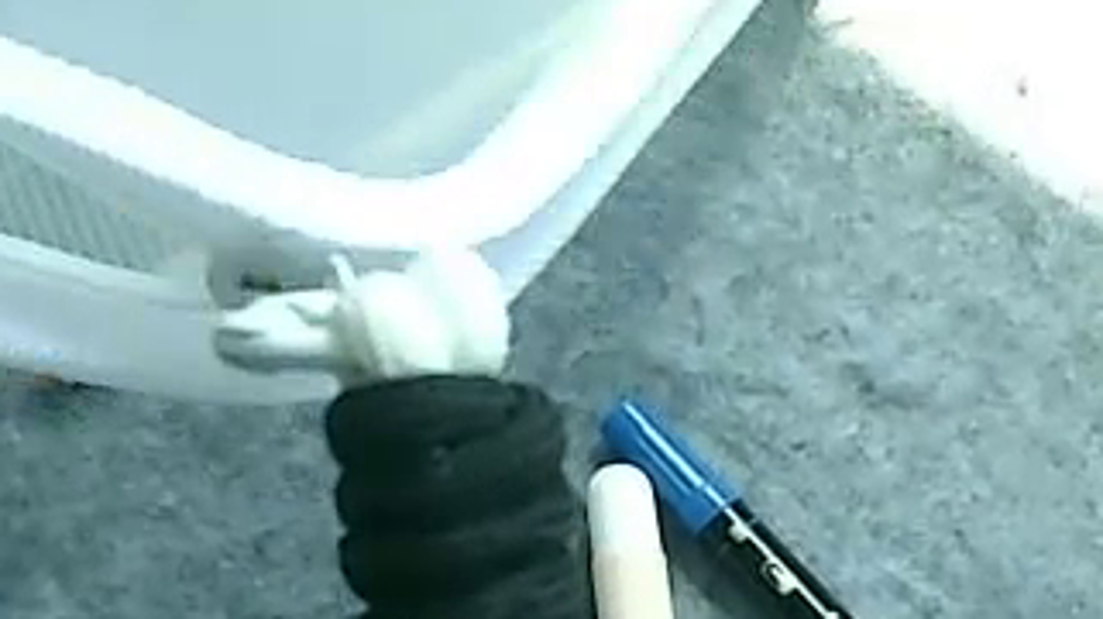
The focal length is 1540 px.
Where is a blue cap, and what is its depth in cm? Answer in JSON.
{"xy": [640, 438], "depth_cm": 25.5}
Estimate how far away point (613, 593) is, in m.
0.24
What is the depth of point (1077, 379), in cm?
27.4
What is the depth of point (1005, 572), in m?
0.26
